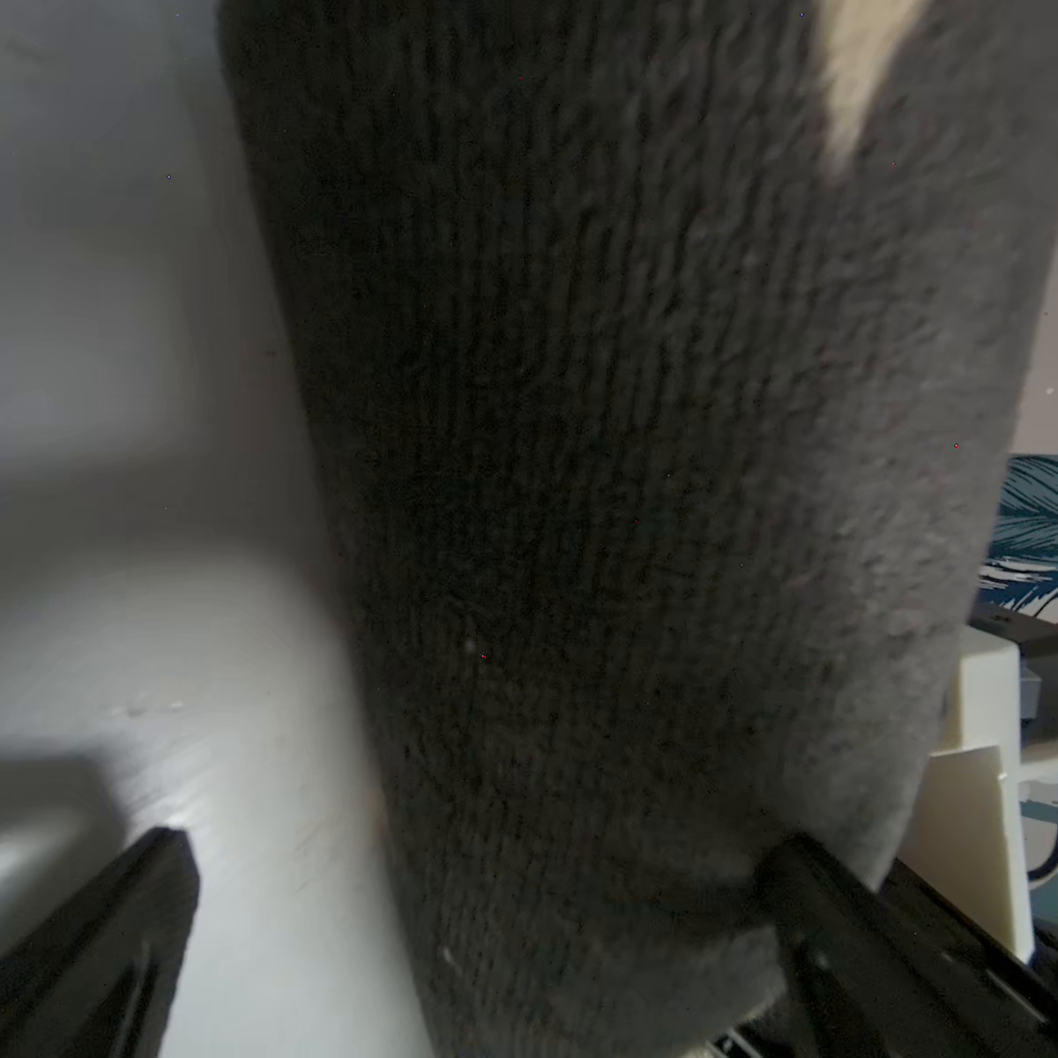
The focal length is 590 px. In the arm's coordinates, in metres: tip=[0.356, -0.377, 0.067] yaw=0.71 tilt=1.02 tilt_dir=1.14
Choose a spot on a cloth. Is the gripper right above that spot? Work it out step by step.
Cloth: pixel (660, 317)
Where the gripper would land: (486, 854)
Error right in the image ≈ -0.014 m, after correcting for the viewing angle (in raw pixels, the point is right of the landing spot)
Error up in the image ≈ 0.073 m
Image right, in the arm's axes = (cos(yaw), sin(yaw)) = (cos(0.71), sin(0.71)) = (0.758, 0.652)
Image up, in the arm's axes = (-sin(yaw), cos(yaw)) = (-0.652, 0.758)
Move = error right × image right + error up × image up = -0.014 × (0.758, 0.652) + 0.073 × (-0.652, 0.758) = (-0.058, 0.046) m
New position = tip + move = (0.356, -0.377) + (-0.058, 0.046) = (0.298, -0.331) m
Distance to move = √((-0.058)² + 0.046²) = 0.074 m
Lined up (within 0.02 m)? 0.074 ≥ 0.02, so no
